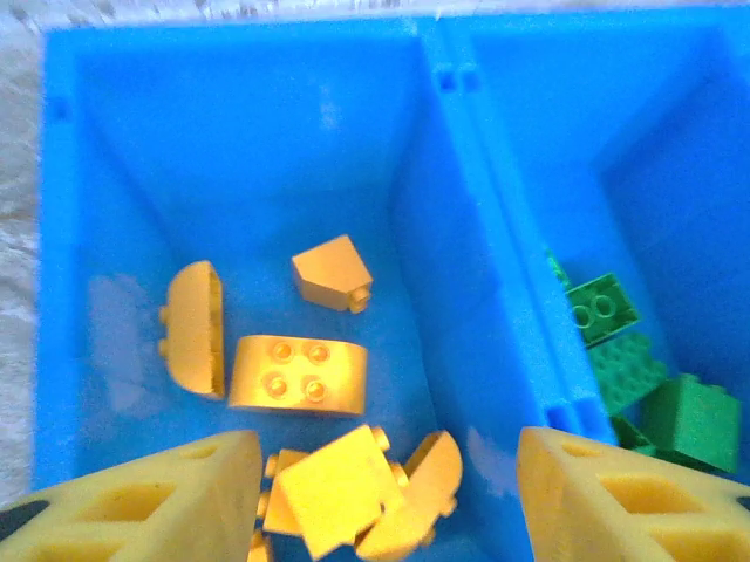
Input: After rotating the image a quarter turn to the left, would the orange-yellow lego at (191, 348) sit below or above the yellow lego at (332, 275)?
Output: below
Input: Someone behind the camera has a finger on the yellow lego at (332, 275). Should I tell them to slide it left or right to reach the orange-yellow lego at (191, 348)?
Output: left
